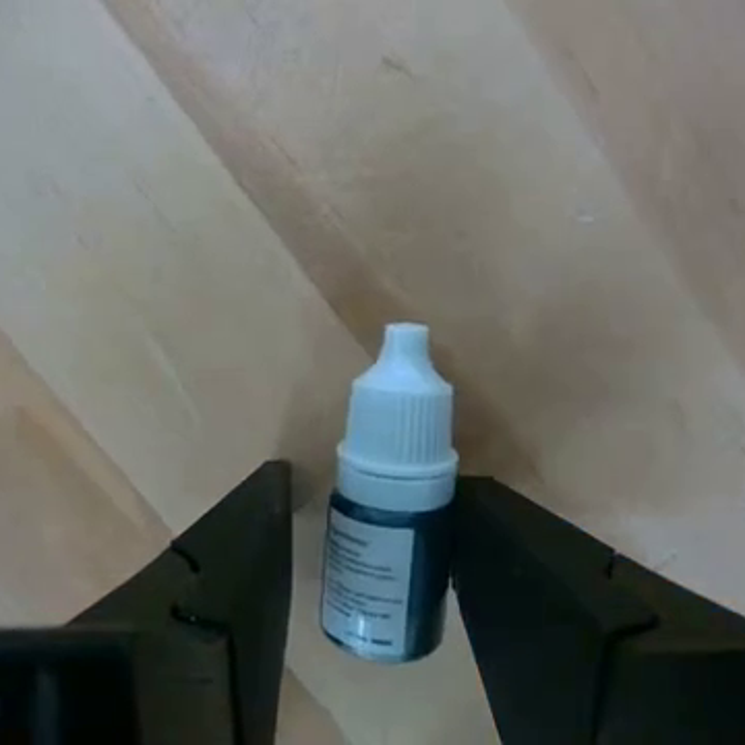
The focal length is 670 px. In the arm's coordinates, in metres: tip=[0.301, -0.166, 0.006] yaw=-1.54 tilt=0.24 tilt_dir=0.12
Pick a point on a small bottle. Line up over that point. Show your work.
Small bottle: at (385, 545)
Where the gripper would land: (378, 495)
Error right in the image ≈ 0.000 m
Error up in the image ≈ -0.003 m
Image right, in the arm's axes = (cos(yaw), sin(yaw)) = (cos(-1.54), sin(-1.54)) = (0.031, -1.000)
Image up, in the arm's axes = (-sin(yaw), cos(yaw)) = (1.000, 0.031)
Move = error right · image right + error up · image up = 0.000 · (0.031, -1.000) + (-0.003) · (1.000, 0.031) = (-0.003, 0.000) m
Target = tip + move = (0.301, -0.166) + (-0.003, 0.000) = (0.298, -0.166) m
Distance to move = √((-0.003)² + 0.000²) = 0.003 m
Lined up to begin with (within 0.02 m)? 0.003 < 0.02, so yes
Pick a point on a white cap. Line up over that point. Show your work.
White cap: at (396, 452)
Where the gripper would land: (378, 495)
Error right in the image ≈ 0.001 m
Error up in the image ≈ 0.011 m
Image right, in the arm's axes = (cos(yaw), sin(yaw)) = (cos(-1.54), sin(-1.54)) = (0.031, -1.000)
Image up, in the arm's axes = (-sin(yaw), cos(yaw)) = (1.000, 0.031)
Move = error right · image right + error up · image up = 0.001 · (0.031, -1.000) + 0.011 · (1.000, 0.031) = (0.011, -0.001) m
Target = tip + move = (0.301, -0.166) + (0.011, -0.001) = (0.312, -0.167) m
Distance to move = √(0.011² + (-0.001)²) = 0.011 m
Lined up to begin with (within 0.02 m)? 0.011 < 0.02, so yes
